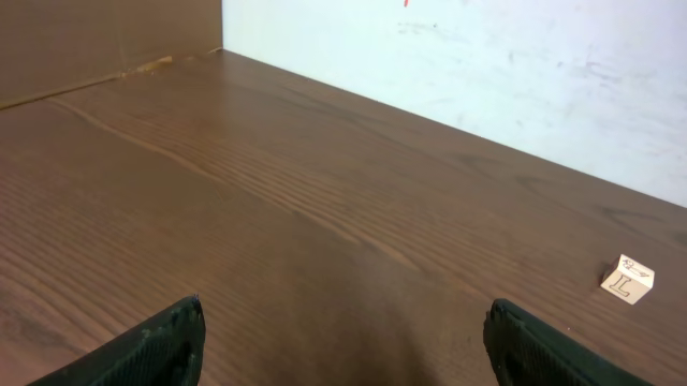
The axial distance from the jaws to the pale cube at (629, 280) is 0.19 m.
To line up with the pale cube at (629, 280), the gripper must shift right.
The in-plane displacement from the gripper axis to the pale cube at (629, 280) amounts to 0.27 m right and 0.14 m down.
